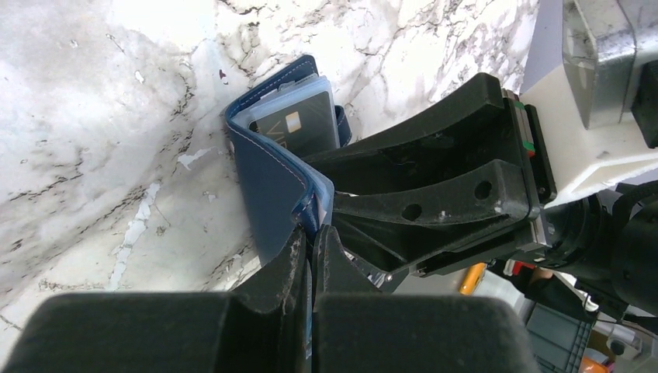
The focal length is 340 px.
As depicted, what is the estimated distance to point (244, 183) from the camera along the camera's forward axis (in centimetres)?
18.6

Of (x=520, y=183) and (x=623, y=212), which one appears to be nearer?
(x=520, y=183)

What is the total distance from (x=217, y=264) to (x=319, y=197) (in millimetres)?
104

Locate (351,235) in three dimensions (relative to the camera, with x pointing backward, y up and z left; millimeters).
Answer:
(-193, -26, -11)

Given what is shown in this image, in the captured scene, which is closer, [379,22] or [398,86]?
[379,22]

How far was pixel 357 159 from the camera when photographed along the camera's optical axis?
0.18m

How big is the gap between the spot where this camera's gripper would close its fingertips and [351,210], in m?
0.03

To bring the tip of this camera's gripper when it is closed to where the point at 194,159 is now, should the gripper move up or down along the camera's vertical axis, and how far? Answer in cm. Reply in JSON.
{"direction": "up", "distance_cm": 3.5}

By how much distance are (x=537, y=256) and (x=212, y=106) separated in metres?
0.19

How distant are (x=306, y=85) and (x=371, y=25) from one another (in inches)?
3.33

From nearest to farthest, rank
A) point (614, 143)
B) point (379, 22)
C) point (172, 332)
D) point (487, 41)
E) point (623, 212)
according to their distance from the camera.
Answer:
point (172, 332)
point (614, 143)
point (623, 212)
point (379, 22)
point (487, 41)

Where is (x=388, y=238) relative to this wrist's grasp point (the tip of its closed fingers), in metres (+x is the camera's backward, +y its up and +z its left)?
(-0.036, -0.008, -0.038)

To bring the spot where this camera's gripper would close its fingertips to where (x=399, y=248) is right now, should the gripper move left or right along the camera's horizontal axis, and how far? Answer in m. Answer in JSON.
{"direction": "right", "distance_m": 0.044}

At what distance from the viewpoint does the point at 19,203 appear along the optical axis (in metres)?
0.12

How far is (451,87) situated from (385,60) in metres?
0.15

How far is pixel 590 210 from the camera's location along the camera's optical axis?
176mm

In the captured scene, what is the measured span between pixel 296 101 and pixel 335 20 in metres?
0.06

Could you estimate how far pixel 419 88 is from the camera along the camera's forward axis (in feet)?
1.07

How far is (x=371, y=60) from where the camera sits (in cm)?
25.4

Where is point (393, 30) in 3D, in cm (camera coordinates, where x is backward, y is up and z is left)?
(-26.3, 12.6, -4.8)

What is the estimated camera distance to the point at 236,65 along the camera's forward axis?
0.17 m

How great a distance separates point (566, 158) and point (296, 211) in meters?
0.11

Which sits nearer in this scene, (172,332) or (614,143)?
(172,332)

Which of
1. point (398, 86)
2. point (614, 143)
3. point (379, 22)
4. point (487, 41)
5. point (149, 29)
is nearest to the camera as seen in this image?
point (614, 143)

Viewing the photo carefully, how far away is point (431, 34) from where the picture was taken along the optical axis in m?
0.31

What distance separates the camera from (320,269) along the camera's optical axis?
3.68 inches

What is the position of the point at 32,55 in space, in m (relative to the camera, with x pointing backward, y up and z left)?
(-0.113, 0.046, 0.102)
